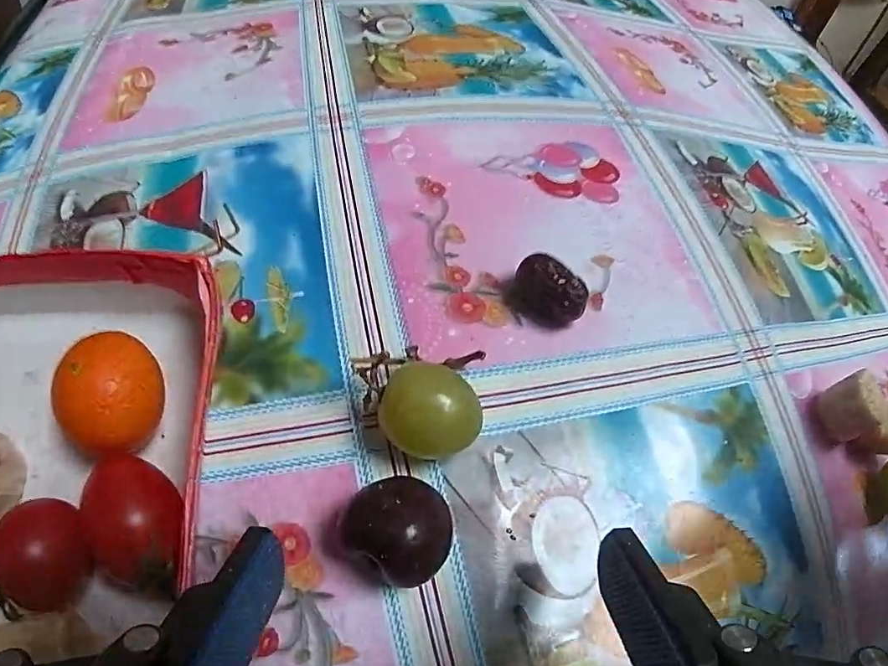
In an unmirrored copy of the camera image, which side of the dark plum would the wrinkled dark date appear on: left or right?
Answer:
right
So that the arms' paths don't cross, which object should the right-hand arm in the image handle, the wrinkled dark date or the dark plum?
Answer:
the wrinkled dark date
